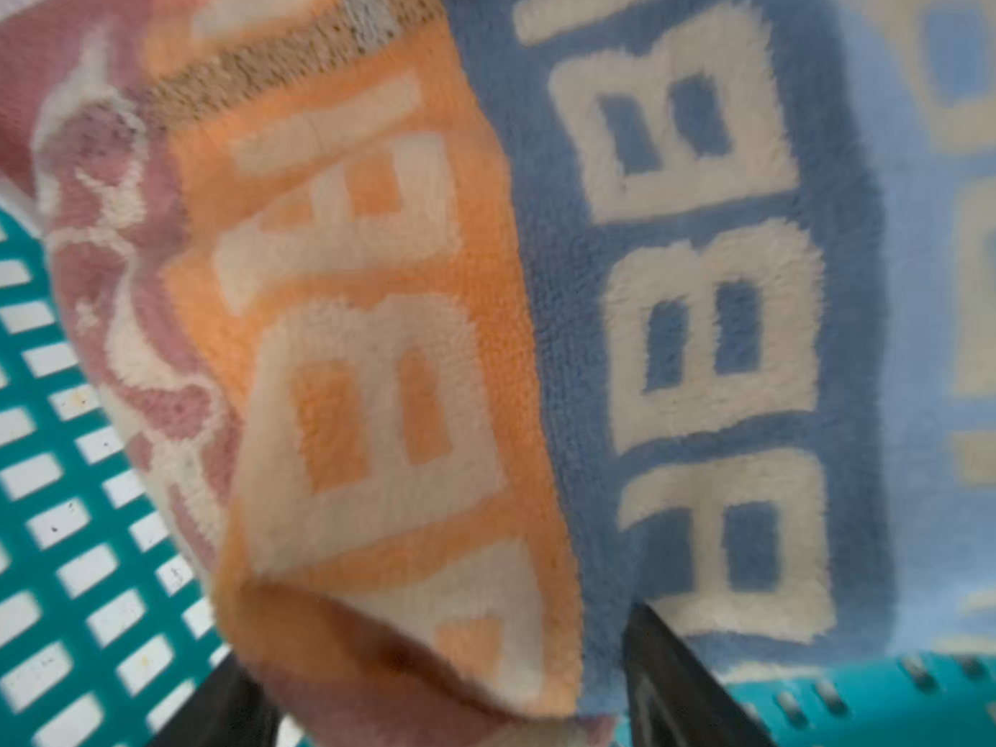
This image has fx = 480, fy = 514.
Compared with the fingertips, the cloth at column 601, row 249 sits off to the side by 25 mm right.
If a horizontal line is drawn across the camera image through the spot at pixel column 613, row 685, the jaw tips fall above it.
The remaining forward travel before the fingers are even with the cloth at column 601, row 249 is 17 mm.
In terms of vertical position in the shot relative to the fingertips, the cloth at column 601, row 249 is further up.
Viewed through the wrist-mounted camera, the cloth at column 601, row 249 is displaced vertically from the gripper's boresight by 66 mm up.
